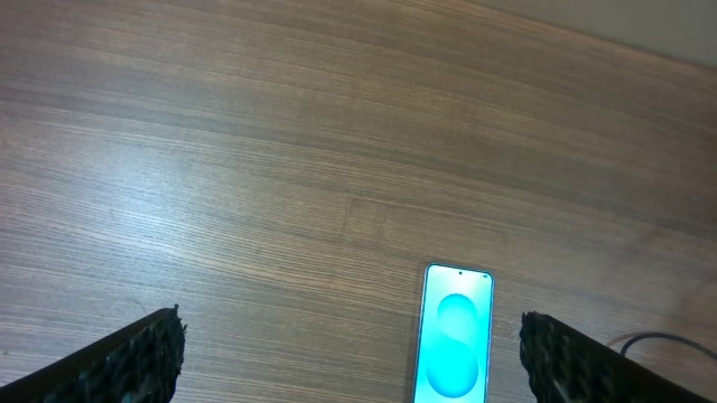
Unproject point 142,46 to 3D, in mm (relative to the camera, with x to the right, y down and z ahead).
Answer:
(-235, -170, 390)

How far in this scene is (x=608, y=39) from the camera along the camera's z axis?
18.51 inches

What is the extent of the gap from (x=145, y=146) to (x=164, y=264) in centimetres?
12.3

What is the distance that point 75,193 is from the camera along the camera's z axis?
34.4 cm

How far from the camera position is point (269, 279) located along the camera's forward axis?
1.140 feet

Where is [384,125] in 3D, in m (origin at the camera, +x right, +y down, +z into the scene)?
(0.028, -0.085, 0.402)

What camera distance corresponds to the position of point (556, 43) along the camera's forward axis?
18.09 inches

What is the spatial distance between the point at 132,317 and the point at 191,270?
6.3 centimetres

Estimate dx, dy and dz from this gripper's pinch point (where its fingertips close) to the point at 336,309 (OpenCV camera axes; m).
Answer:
(-0.021, 0.068, 0.253)

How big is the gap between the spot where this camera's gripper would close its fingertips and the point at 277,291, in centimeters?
26.7

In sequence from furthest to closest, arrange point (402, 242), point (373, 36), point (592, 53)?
point (592, 53) > point (373, 36) > point (402, 242)

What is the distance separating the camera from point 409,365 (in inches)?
13.55

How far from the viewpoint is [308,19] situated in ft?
1.388

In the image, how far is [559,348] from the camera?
0.275 ft

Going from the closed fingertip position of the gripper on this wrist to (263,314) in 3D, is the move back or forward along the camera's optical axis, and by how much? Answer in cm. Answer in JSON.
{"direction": "forward", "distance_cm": 24.4}

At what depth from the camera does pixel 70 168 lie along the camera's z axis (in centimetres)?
34.9

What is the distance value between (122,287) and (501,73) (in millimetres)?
466

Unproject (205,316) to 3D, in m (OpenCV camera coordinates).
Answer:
(-0.141, 0.104, 0.332)

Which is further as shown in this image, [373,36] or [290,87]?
[373,36]

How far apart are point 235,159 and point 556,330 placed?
34.3 cm

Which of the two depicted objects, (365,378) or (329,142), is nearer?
(365,378)

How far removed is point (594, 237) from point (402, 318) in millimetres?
235

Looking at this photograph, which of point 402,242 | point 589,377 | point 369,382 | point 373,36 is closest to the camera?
point 589,377

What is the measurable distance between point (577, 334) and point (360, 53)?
39.9 centimetres

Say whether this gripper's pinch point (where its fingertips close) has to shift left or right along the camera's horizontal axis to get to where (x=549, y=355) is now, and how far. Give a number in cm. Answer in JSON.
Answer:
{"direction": "right", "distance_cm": 4.7}

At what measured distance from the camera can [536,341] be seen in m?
0.094

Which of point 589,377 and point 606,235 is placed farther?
point 606,235
